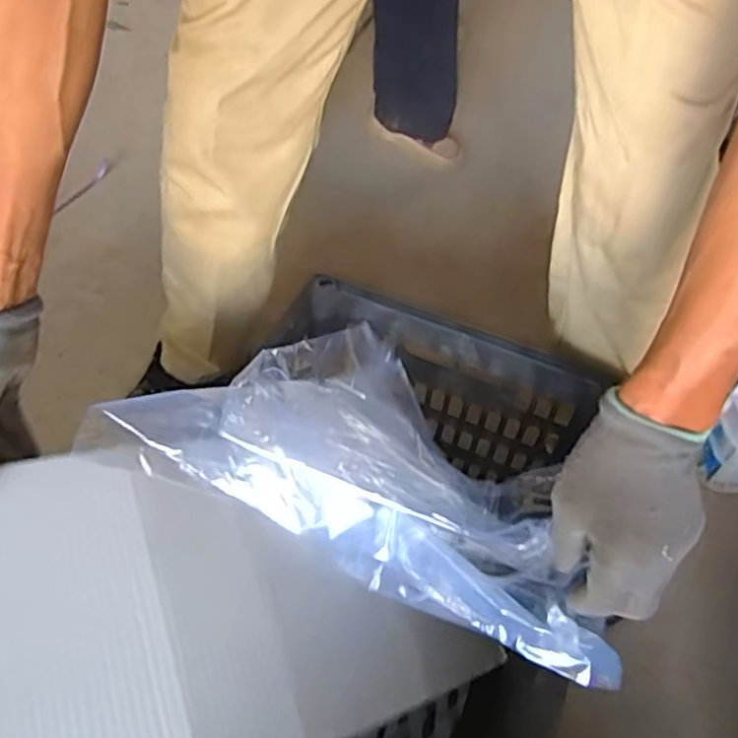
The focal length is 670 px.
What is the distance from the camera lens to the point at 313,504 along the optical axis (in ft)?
1.764

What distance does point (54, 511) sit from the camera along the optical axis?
0.470 m

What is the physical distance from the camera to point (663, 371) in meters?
0.393

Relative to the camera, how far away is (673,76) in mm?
460

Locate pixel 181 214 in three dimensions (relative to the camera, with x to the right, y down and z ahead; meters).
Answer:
(-0.179, -0.148, 0.635)

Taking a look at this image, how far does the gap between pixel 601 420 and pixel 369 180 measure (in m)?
0.948

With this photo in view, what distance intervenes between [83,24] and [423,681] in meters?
0.524

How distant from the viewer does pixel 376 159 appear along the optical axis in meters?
1.306

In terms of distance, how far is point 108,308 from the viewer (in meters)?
1.092

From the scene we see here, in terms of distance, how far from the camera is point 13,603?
0.438m

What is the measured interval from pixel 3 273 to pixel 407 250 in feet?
2.879

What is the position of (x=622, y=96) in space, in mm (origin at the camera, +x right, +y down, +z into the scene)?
(183, -197, 481)

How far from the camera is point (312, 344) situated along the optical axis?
2.182ft

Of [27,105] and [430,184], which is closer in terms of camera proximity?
[27,105]

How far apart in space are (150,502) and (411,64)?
1030 mm

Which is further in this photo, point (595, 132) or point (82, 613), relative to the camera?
point (595, 132)

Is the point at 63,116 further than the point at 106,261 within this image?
No

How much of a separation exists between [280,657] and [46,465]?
220 millimetres

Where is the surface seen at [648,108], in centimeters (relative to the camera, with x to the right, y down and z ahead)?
(19.9, -18.5, 47.3)

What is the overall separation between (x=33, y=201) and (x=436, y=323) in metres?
0.390

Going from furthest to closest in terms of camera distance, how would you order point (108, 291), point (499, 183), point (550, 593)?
point (499, 183)
point (108, 291)
point (550, 593)

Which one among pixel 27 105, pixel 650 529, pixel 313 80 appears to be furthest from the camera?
pixel 313 80

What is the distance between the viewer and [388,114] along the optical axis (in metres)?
1.306
